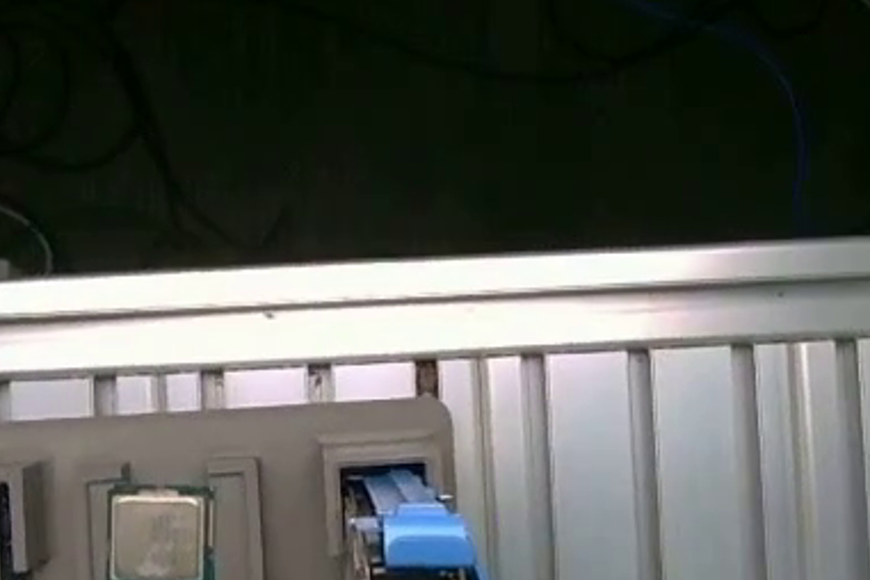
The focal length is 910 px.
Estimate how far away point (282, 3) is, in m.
1.18
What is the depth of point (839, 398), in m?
0.34
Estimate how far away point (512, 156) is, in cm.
118.3
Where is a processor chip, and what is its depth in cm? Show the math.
Location: (158, 544)
Edge pixels: (108, 540), (208, 540)
Apparent size = 208 - 108 = 100 px
Real size ≈ 3.5 cm
Distance = focal length * real size / apparent size = 910 * 3.5 / 100 = 31.9 cm
